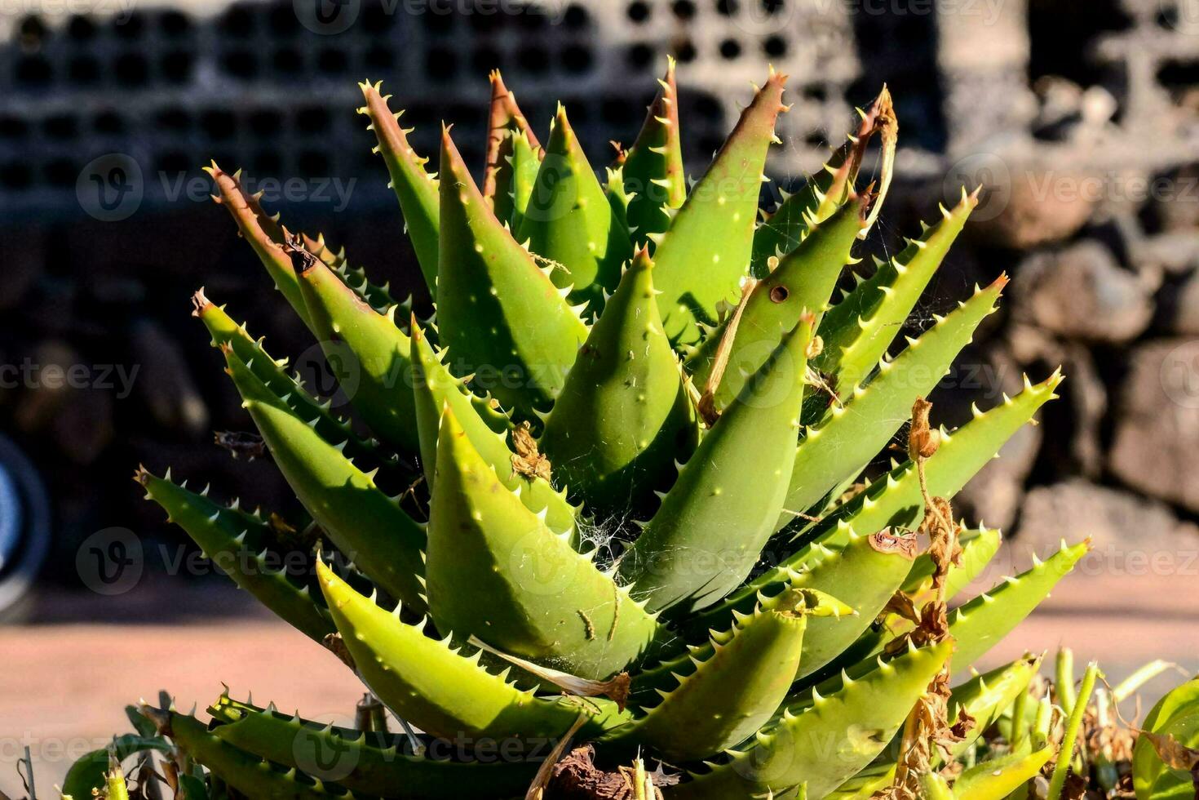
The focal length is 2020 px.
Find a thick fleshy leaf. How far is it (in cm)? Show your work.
Location: (904, 486)
Endpoints: (734, 598), (1060, 380)
Size in the image = √((1060 - 734)² + (598 - 380)²) = 392 px
Real size ≈ 16.7 cm
Depth = focal length × real size / size in the image = 2020 × 16.7 / 392 = 86.1 cm
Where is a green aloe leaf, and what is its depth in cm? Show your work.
Location: (444, 679)
Endpoints: (321, 590), (592, 731)
Size in the image = √((592 - 321)² + (731 - 590)²) = 305 px
Real size ≈ 12.2 cm
Depth = focal length × real size / size in the image = 2020 × 12.2 / 305 = 80.8 cm
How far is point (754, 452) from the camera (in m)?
0.814
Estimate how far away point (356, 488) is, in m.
0.832
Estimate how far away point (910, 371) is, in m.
0.856
